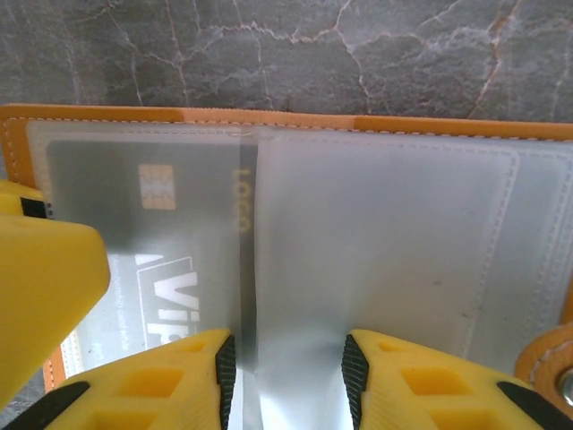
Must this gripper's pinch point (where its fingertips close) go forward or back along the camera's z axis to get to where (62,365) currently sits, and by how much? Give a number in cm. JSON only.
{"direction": "forward", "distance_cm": 3.1}

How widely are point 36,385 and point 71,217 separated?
0.095 metres

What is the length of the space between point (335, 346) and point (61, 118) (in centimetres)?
9.6

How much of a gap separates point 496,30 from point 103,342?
13.5cm

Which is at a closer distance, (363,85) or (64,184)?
(363,85)

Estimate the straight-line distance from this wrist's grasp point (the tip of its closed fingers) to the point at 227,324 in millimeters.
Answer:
18

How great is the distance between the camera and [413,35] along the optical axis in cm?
7.3

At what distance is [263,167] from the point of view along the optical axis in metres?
0.079

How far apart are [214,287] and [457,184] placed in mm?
63

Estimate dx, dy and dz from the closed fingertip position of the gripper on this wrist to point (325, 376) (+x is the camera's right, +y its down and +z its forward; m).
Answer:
(0.009, 0.008, -0.002)

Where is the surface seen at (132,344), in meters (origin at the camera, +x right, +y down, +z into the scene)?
(-0.049, 0.041, 0.107)

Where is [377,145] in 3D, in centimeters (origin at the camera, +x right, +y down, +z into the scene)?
(1.8, -1.4, 7.2)

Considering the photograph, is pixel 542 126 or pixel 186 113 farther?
pixel 186 113

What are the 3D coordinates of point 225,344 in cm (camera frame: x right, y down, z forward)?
(-1.5, 3.1, 8.1)

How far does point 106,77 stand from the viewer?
96 millimetres

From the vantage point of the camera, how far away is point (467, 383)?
63 millimetres

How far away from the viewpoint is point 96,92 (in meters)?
0.099

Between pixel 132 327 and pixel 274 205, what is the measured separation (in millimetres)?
62

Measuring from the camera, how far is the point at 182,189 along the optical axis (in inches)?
3.44

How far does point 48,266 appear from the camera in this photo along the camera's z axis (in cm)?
6.4

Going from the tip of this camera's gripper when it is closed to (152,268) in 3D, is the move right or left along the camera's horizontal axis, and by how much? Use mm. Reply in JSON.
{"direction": "left", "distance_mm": 38}

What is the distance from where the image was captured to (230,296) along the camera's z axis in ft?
0.301

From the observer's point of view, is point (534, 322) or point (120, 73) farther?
point (120, 73)

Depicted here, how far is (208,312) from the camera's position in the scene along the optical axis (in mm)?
95

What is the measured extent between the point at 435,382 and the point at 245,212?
0.178 ft
